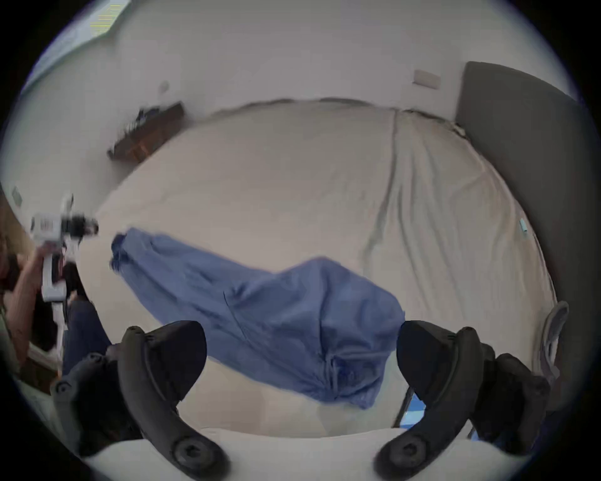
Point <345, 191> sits 382 millimetres from the camera.
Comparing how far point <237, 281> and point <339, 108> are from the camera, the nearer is point <237, 281>.
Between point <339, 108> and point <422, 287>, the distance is 1090 millimetres.
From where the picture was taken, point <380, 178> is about 402 millimetres away.
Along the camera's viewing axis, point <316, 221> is 340 millimetres out.
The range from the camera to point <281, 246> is 314 millimetres.
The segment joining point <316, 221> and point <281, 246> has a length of 83 millimetres.
